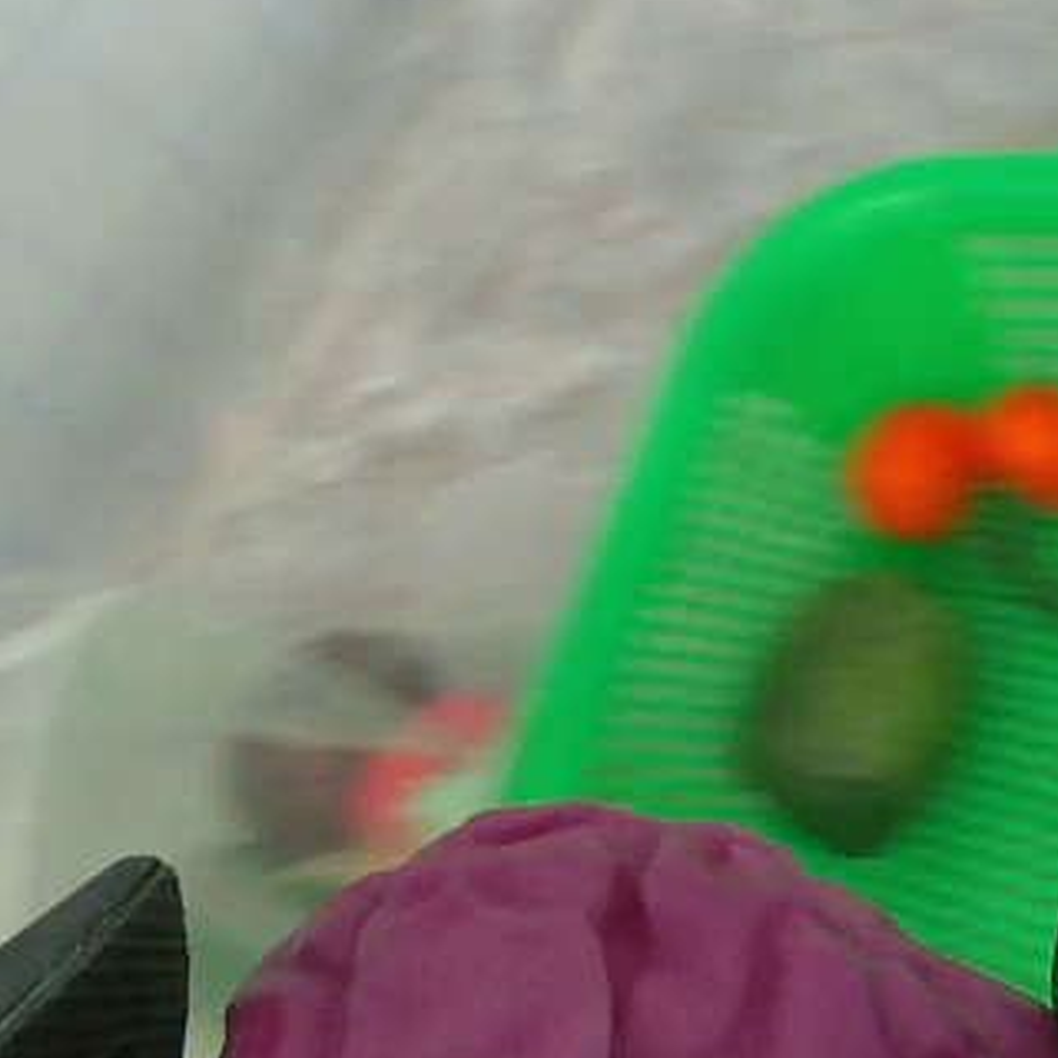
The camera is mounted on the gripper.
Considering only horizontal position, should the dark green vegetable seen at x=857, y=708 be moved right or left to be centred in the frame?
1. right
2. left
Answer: 2
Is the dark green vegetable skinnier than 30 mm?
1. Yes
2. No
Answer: 2
